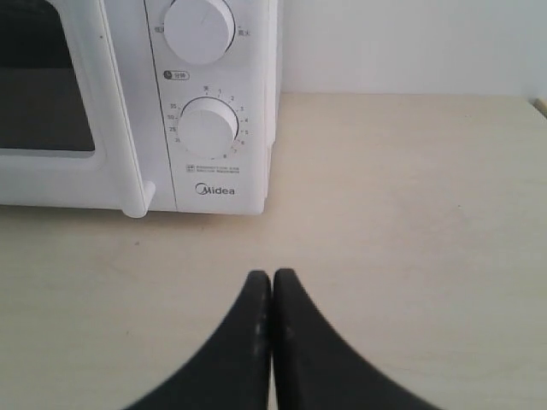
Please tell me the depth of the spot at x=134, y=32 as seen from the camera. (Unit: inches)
11.9in

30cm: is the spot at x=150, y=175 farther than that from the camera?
yes

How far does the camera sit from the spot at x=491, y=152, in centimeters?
54.0cm

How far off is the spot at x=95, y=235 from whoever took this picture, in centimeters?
40.0cm

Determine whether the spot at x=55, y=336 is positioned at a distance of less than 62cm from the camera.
yes

